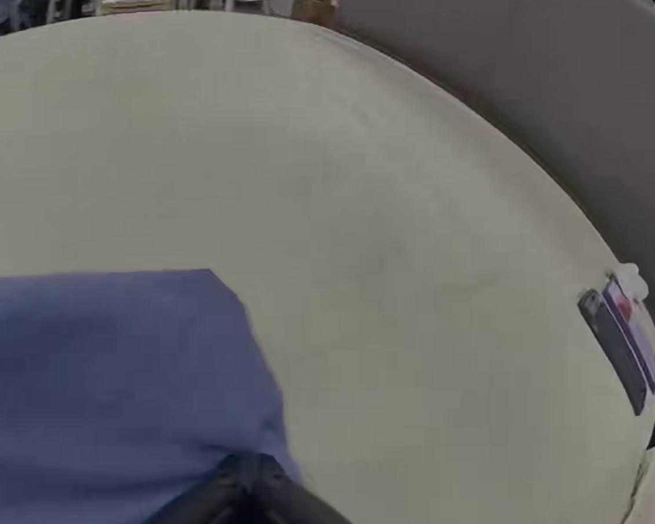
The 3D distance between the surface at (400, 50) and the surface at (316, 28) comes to 287 millimetres.
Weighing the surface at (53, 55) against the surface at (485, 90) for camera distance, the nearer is the surface at (53, 55).
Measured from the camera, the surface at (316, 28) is 932 millimetres away.
